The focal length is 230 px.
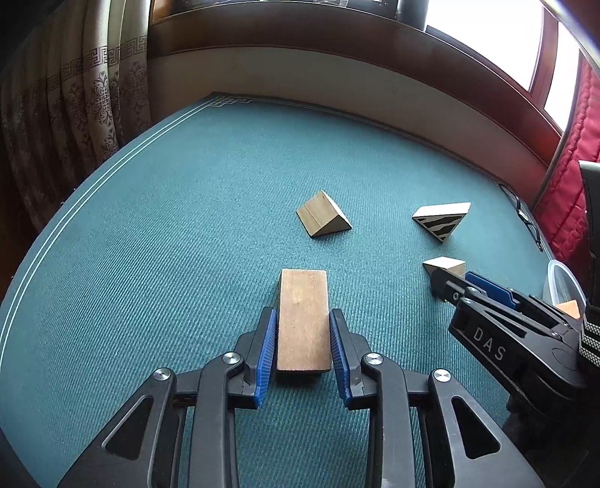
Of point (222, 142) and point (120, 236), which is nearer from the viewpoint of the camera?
point (120, 236)

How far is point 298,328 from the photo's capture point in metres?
0.113

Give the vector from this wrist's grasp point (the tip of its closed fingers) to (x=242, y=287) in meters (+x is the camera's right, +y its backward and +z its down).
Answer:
(-0.035, -0.009, -0.014)

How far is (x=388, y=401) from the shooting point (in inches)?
2.19

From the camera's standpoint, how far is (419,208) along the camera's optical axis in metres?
0.225

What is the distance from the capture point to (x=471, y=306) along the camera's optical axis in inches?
3.25

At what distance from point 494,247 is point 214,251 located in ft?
1.010

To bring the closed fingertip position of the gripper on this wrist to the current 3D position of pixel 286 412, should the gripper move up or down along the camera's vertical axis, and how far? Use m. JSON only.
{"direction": "down", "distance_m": 0.046}

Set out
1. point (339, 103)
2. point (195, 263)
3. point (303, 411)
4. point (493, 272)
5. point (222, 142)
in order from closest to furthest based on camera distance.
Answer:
point (303, 411), point (195, 263), point (493, 272), point (222, 142), point (339, 103)

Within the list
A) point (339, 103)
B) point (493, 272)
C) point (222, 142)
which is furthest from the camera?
point (339, 103)

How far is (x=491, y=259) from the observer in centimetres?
19.6

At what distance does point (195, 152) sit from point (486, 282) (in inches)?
12.58

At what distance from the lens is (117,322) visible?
0.107 meters

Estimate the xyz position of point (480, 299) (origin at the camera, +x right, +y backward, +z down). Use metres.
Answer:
(0.094, -0.091, 0.024)

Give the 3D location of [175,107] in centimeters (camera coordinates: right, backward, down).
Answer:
(-31.1, -42.9, -36.5)

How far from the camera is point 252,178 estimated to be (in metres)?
0.210

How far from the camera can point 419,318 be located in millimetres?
142

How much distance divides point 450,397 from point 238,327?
4.33 inches

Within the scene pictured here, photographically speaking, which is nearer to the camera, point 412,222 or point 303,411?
point 303,411

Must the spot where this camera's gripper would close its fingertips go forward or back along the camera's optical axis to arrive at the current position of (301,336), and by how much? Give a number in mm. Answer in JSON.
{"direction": "back", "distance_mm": 20}

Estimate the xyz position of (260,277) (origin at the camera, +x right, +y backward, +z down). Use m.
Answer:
(-0.025, -0.146, 0.015)

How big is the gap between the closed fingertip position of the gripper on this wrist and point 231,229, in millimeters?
83

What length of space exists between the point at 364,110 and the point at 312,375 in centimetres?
47.1

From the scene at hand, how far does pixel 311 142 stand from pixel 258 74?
0.856ft

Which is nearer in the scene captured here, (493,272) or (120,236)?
(120,236)

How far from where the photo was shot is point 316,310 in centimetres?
12.0

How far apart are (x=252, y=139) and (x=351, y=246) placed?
0.194 m
